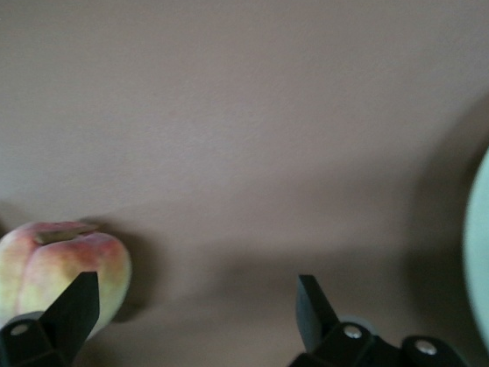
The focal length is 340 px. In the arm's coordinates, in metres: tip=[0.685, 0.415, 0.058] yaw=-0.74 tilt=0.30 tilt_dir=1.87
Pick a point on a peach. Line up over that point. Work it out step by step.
Peach: at (38, 257)
Where the gripper would land: (227, 253)
Gap right in the picture: about -0.089 m
Gap up in the picture: about 0.008 m
Picture right, in the arm's axes = (cos(yaw), sin(yaw)) = (cos(-0.74), sin(-0.74)) = (0.738, -0.674)
Picture up, in the arm's axes = (-sin(yaw), cos(yaw)) = (0.674, 0.738)
Move = gap right * picture right + gap up * picture up = -0.089 * (0.738, -0.674) + 0.008 * (0.674, 0.738) = (-0.060, 0.066) m
Target = tip + move = (0.685, 0.415) + (-0.060, 0.066) = (0.625, 0.481) m
Length of the move = sqrt((-0.060)^2 + 0.066^2) = 0.089 m
Lined up before the move (within 0.02 m)? 0.089 >= 0.02, so no
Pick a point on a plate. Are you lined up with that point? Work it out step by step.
Plate: at (482, 229)
Where the gripper would land: (227, 253)
Gap right in the picture: about 0.133 m
Gap up in the picture: about 0.023 m
Picture right, in the arm's axes = (cos(yaw), sin(yaw)) = (cos(-0.74), sin(-0.74)) = (0.738, -0.674)
Picture up, in the arm's axes = (-sin(yaw), cos(yaw)) = (0.674, 0.738)
Move = gap right * picture right + gap up * picture up = 0.133 * (0.738, -0.674) + 0.023 * (0.674, 0.738) = (0.114, -0.073) m
Target = tip + move = (0.685, 0.415) + (0.114, -0.073) = (0.799, 0.342) m
Length of the move = sqrt(0.114^2 + (-0.073)^2) = 0.135 m
Lined up (within 0.02 m)? 0.135 >= 0.02, so no
